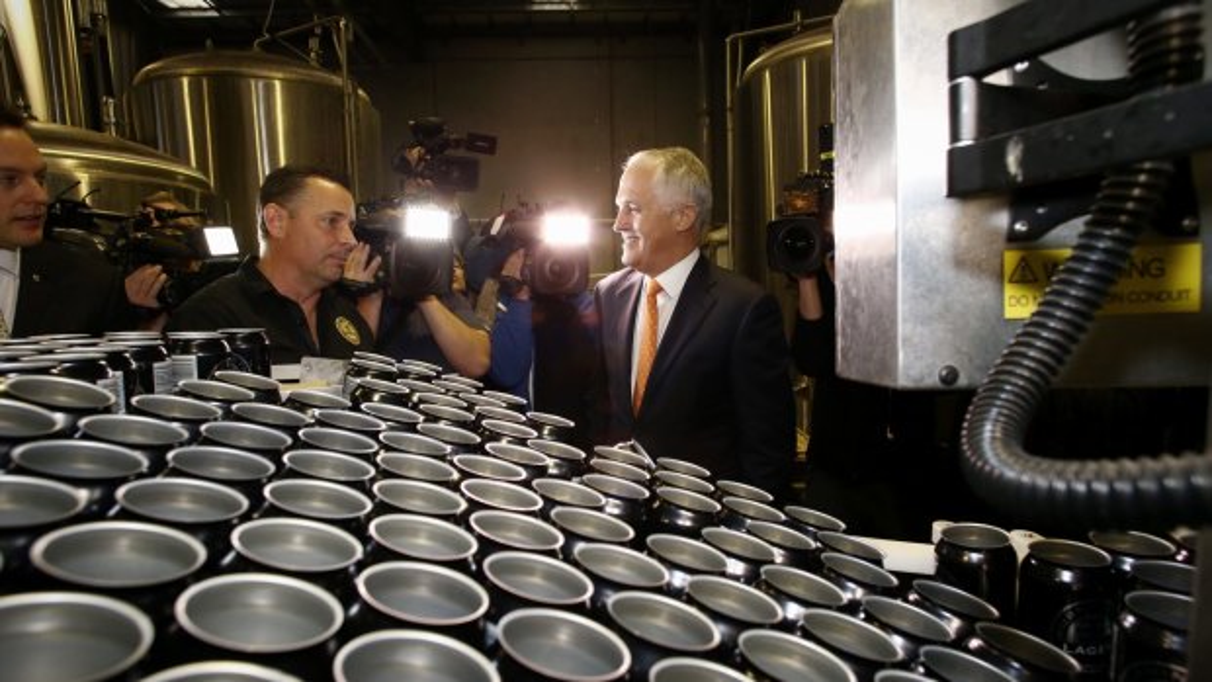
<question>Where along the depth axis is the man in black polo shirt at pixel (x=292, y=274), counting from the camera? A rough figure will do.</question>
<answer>~2.1 meters.</answer>
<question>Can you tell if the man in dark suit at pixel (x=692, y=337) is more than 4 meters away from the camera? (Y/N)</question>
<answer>N.</answer>
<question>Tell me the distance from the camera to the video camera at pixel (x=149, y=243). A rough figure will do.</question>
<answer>~2.2 meters.</answer>
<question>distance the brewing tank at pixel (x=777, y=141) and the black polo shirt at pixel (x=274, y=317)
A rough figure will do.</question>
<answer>~2.4 meters.</answer>
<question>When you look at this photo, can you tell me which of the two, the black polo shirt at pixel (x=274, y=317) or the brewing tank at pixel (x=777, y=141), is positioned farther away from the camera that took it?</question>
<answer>The brewing tank.</answer>
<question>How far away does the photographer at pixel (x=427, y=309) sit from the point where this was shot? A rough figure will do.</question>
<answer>~2.2 meters.</answer>
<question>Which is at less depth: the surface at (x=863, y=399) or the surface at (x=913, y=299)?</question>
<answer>The surface at (x=913, y=299).</answer>
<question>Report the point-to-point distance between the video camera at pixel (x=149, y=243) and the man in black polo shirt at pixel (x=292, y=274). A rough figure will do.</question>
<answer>~0.4 meters.</answer>
